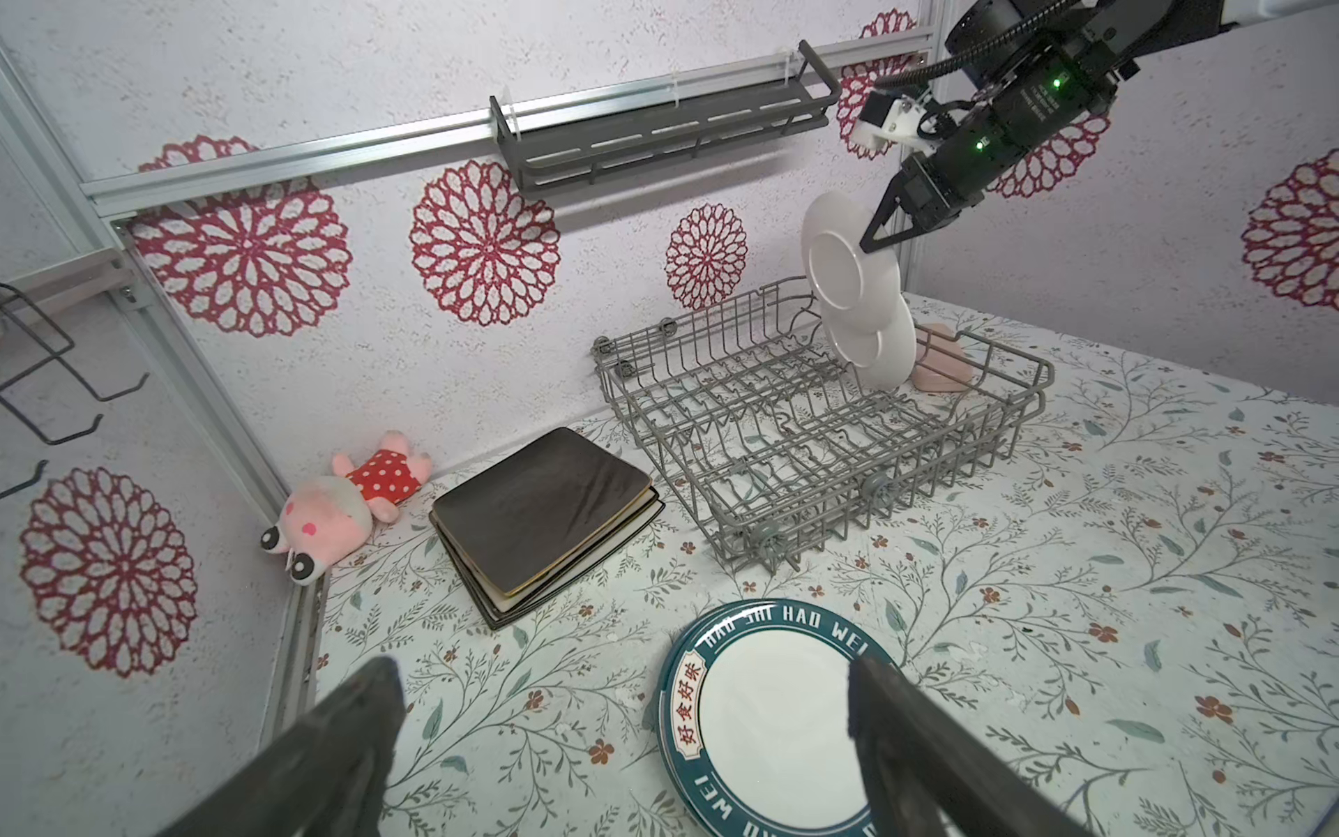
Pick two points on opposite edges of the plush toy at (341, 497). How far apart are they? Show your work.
Actual size ≈ 8.9 cm
Opposite edges: (323, 476), (370, 532)
Apparent size = √((370 − 323)² + (532 − 476)²) = 73 px
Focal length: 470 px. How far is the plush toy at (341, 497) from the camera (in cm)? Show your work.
Depth = focal length × actual size / apparent size = 470 × 8.9 / 73 = 57.3 cm
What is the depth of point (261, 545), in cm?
57.3
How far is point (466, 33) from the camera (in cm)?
55.8
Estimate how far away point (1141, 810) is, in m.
0.29
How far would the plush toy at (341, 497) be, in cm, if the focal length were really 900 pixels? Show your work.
Depth = focal length × actual size / apparent size = 900 × 8.9 / 73 = 109.7 cm
